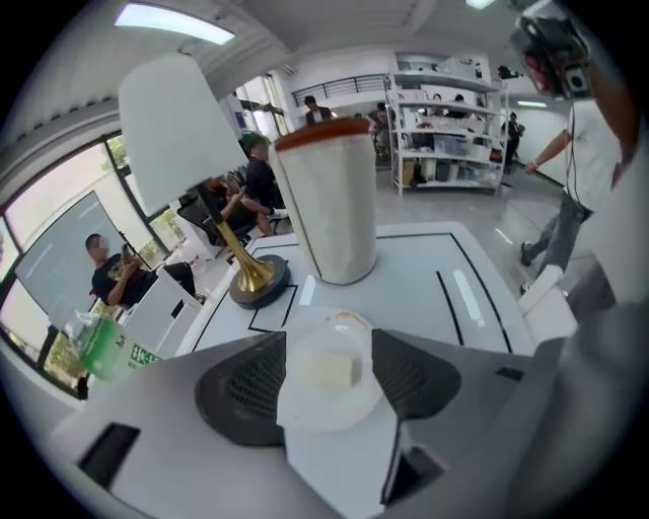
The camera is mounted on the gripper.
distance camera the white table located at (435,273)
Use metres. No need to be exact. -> about 0.24 metres
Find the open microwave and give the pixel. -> open microwave not visible
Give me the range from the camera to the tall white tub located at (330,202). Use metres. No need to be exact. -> about 0.17 metres
